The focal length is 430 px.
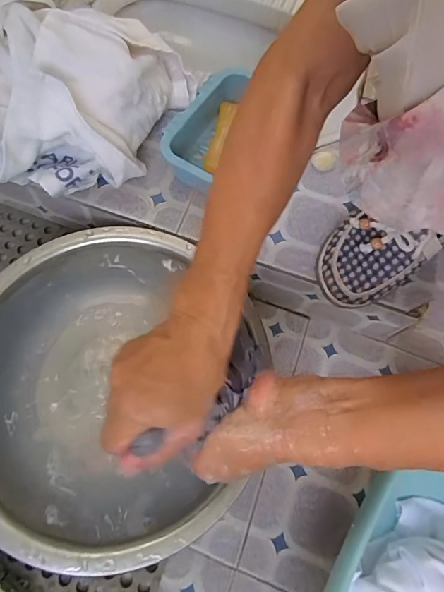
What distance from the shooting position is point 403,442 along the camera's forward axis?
30.2 cm

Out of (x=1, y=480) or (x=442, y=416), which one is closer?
(x=442, y=416)

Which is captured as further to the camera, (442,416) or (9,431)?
(9,431)

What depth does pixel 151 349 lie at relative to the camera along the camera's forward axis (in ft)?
1.06

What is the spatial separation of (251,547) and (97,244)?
14.82 inches

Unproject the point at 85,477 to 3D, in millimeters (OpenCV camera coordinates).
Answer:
(-132, 166, 432)

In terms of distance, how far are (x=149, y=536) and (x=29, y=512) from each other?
111mm

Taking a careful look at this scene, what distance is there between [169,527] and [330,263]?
0.30 m

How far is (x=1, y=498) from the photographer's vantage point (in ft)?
1.34

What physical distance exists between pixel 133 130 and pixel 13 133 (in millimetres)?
132

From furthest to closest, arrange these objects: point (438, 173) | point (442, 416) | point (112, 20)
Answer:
1. point (112, 20)
2. point (442, 416)
3. point (438, 173)

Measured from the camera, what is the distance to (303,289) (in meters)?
0.53

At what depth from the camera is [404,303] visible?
0.49 metres

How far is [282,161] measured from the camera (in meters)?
0.33

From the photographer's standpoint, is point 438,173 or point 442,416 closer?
point 438,173

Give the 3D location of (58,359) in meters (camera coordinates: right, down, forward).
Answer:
(-0.180, 0.062, 0.473)

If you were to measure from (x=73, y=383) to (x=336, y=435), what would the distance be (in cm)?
28.1

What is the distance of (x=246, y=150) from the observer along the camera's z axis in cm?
31.7

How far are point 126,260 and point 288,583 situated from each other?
0.39 meters

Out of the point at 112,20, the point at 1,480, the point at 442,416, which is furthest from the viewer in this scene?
the point at 112,20

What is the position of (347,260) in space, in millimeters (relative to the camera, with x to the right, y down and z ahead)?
(134, -45, 468)

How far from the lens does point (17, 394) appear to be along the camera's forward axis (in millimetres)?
445

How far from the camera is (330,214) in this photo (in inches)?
20.59
